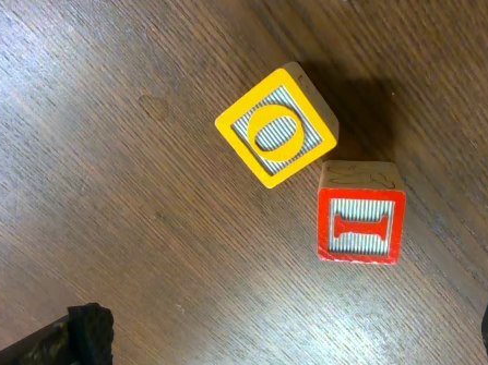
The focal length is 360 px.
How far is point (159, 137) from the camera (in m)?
0.16
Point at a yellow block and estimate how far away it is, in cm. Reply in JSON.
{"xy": [297, 104], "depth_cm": 11.2}
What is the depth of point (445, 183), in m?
0.15
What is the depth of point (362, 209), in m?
0.12
